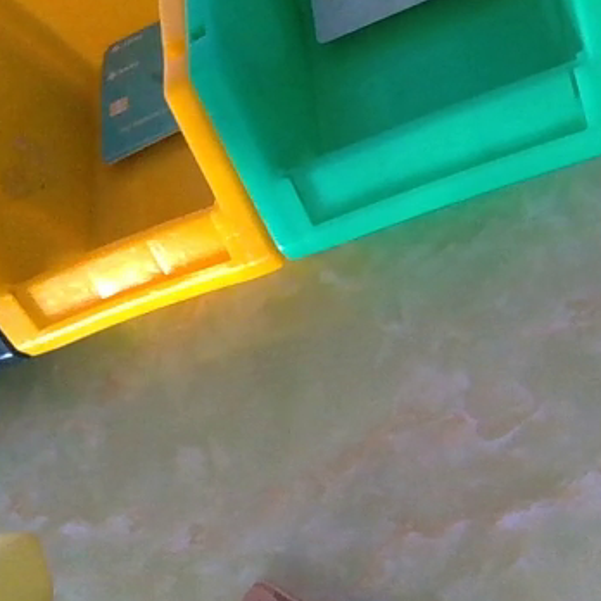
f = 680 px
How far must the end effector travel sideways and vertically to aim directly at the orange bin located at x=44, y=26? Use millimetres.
left by 158, then up by 56

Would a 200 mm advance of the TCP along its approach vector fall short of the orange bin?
yes

